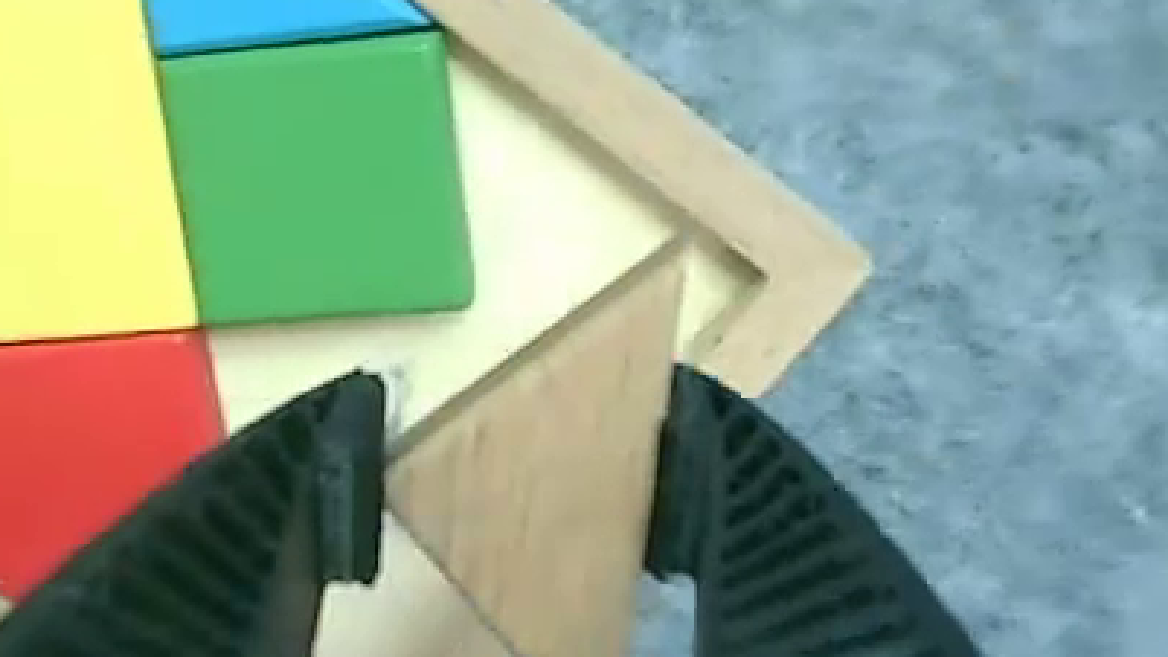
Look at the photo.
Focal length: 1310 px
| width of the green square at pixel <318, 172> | 4cm |
